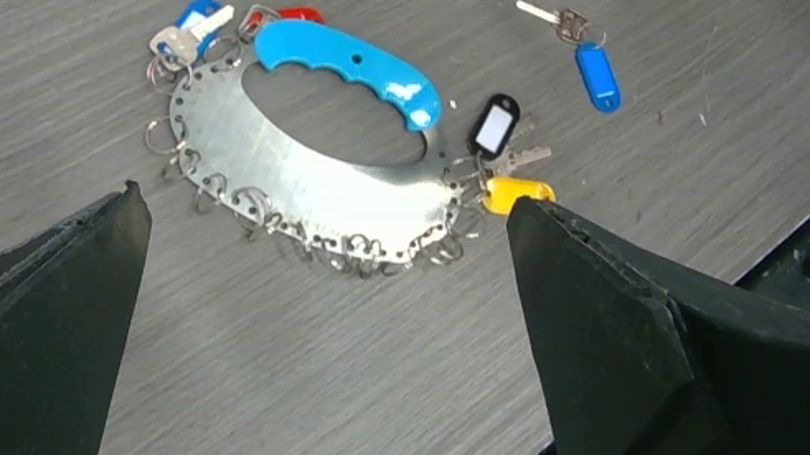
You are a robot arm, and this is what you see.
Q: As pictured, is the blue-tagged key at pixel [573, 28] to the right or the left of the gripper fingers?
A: right
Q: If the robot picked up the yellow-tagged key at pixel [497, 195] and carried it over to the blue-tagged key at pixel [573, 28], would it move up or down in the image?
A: up
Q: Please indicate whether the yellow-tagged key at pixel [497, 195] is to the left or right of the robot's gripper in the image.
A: right
